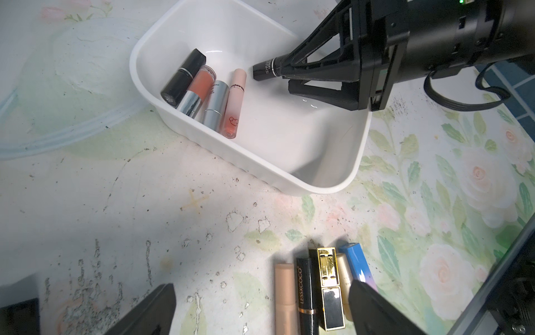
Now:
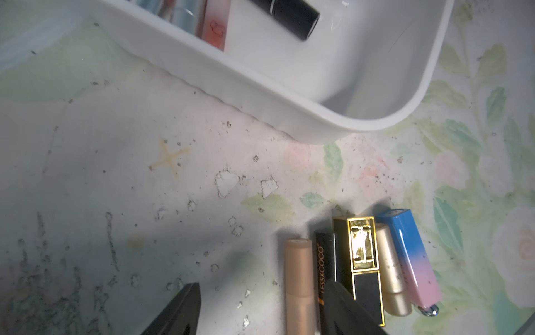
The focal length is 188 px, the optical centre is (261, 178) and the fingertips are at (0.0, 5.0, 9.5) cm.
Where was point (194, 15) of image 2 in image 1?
[219, 113]
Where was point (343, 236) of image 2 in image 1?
[315, 261]
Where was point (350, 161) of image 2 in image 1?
[319, 208]
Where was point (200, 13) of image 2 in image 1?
[223, 112]
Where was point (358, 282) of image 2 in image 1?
[325, 294]
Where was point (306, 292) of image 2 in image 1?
[290, 302]
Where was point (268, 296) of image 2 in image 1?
[262, 308]
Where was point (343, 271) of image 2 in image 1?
[316, 286]
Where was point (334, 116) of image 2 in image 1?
[304, 184]
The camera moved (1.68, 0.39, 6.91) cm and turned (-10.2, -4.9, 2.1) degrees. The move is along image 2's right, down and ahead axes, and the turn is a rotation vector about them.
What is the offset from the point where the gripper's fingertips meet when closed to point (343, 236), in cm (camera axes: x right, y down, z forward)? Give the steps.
Match in image 1: (315, 261)
Lens distortion: small, but non-square pixels can throw off triangulation
Depth ≈ 14.3 cm
Right of the camera ≈ 6.3 cm
Down from the camera ≈ 4.1 cm
Offset = (right, down, depth) − fingertips = (6.3, 4.1, 14.3) − (0.0, 5.0, 9.5) = (6.3, -0.9, 4.8) cm
If I closed now, would that point be between the fingertips? no
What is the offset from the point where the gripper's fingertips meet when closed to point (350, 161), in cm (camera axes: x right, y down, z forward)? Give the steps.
Match in image 1: (319, 208)
Lens distortion: small
Corrected for the turn = (319, 208) rotated by (10.2, 4.9, -2.1) degrees = (337, 172)
Shift in x = 337 − 350 = -13 px
Pixels from centre = 337 − 261 = 76 px
Depth = (focal length × move right − pixels from centre × move ahead) ÷ shift = (188 × 1.68 − 76 × 6.91) ÷ (-13) = (315.84 − 525.16) ÷ (-13) = -209.32 ÷ (-13) = 16.1 cm
Right of the camera = (x − centre x) × depth ÷ focal length = (350 − 261) × 16.1 ÷ 188 = 7.6 cm
Down from the camera = (y − centre y) × depth ÷ focal length = (161 − 178) × 16.1 ÷ 188 = -1.5 cm
Offset = (right, down, depth) − fingertips = (7.6, -1.5, 16.1) − (0.0, 5.0, 9.5) = (7.6, -6.5, 6.6) cm
If I closed now, would that point be between the fingertips? no
